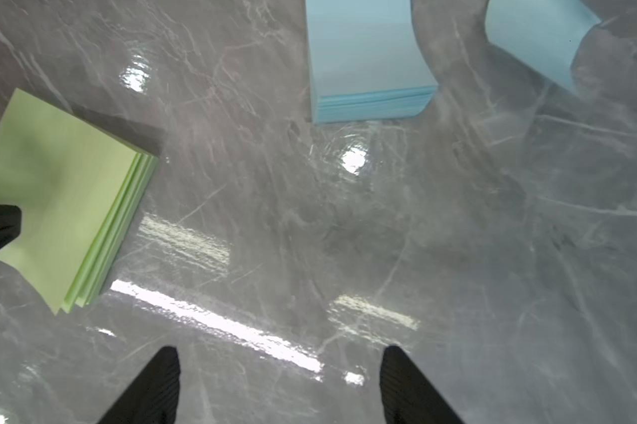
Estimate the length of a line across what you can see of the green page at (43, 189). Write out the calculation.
Physical size ≈ 7.6 cm
Endpoints: (6, 262), (79, 119)
Size in the image = √((79 − 6)² + (262 − 119)²) = 161 px
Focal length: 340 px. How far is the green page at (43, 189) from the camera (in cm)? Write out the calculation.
Depth = focal length × physical size / size in the image = 340 × 7.6 / 161 = 16.0 cm
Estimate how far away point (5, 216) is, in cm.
13.7
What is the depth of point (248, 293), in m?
0.18
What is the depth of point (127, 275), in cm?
17.7
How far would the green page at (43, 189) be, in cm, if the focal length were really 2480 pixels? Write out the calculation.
Depth = focal length × physical size / size in the image = 2480 × 7.6 / 161 = 117.1 cm
